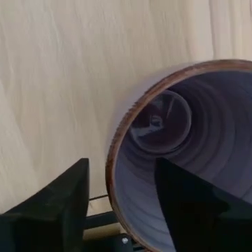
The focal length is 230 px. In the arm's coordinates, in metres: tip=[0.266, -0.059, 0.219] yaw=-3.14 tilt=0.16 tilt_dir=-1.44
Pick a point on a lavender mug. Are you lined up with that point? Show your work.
Lavender mug: at (217, 141)
Where the gripper would land: (118, 130)
Gap right in the image ≈ 0.065 m
Gap up in the image ≈ 0.001 m
Image right, in the arm's axes = (cos(yaw), sin(yaw)) = (cos(-3.14), sin(-3.14)) = (-1.000, -0.002)
Image up, in the arm's axes = (-sin(yaw), cos(yaw)) = (0.002, -1.000)
Move = gap right × image right + gap up × image up = 0.065 × (-1.000, -0.002) + 0.001 × (0.002, -1.000) = (-0.065, -0.001) m
Target = tip + move = (0.266, -0.059) + (-0.065, -0.001) = (0.201, -0.060) m
Length of the move = √((-0.065)² + (-0.001)²) = 0.065 m
Lined up (within 0.02 m)? 0.065 ≥ 0.02, so no
